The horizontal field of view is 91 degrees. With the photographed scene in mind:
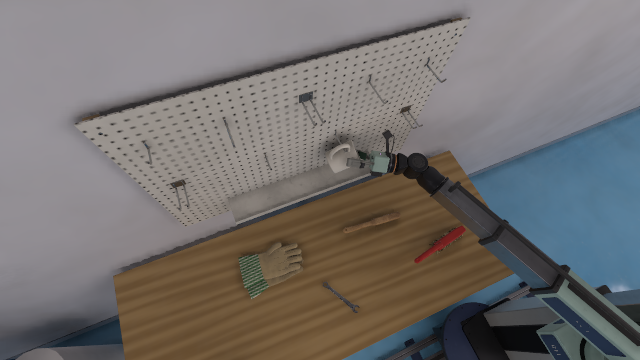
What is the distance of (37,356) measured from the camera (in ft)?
4.25

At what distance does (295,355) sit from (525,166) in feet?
7.71

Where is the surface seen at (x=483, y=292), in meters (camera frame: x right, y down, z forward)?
(1.083, 0.745, 2.083)

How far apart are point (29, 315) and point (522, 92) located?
2330 millimetres

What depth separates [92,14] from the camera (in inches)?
18.19

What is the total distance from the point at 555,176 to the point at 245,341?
2.61m

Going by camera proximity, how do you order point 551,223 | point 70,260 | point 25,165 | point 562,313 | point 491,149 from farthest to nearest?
point 551,223 → point 491,149 → point 70,260 → point 562,313 → point 25,165

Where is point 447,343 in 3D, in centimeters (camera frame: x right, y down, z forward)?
(69.8, 89.5, 172.1)

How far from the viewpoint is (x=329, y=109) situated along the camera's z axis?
2.840 ft

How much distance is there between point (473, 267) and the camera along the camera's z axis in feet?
4.36

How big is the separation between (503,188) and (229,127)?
2.35m

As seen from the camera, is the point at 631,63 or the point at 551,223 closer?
the point at 631,63

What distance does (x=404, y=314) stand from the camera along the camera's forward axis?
1.23 meters

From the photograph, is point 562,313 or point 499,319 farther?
point 499,319

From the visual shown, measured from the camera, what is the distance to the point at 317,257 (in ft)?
4.31

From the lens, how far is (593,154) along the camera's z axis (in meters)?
2.62

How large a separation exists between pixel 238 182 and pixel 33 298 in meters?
0.96

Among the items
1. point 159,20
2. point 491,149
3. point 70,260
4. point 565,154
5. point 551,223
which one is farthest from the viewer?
point 565,154

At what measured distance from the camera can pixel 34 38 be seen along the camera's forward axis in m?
0.46

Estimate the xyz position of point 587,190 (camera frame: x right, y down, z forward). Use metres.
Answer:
(2.097, 0.082, 2.465)

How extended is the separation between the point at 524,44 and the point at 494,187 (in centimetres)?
162.9

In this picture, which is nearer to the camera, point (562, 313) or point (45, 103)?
point (45, 103)

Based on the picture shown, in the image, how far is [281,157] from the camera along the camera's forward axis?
38.77 inches
